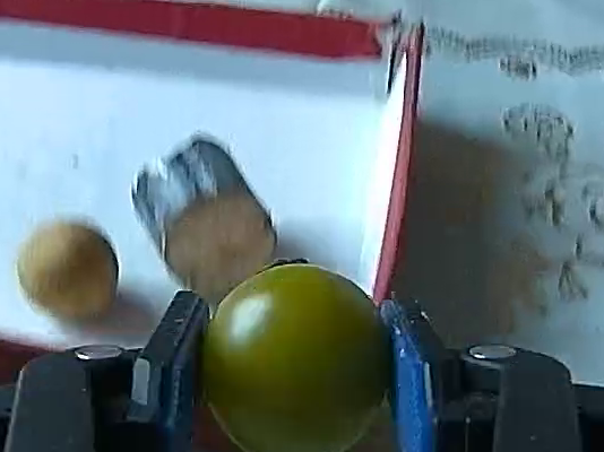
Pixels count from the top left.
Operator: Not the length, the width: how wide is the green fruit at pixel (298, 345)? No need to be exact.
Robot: 3 centimeters
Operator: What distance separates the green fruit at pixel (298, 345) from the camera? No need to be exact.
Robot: 12 centimeters
